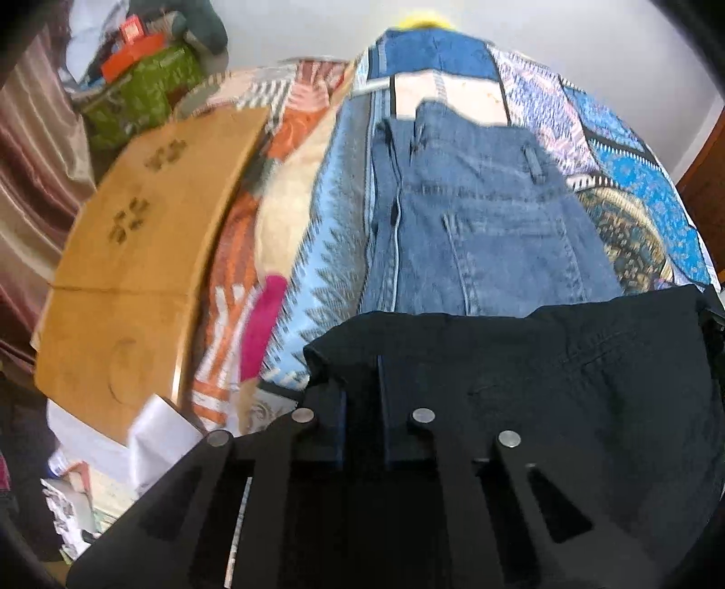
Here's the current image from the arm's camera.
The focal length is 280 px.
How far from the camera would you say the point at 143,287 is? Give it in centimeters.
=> 22.3
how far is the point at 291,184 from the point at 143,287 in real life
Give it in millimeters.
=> 195
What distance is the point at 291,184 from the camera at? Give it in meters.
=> 0.274
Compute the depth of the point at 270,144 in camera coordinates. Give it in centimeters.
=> 43.1
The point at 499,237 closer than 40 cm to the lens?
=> Yes
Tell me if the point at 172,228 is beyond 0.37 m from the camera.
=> No
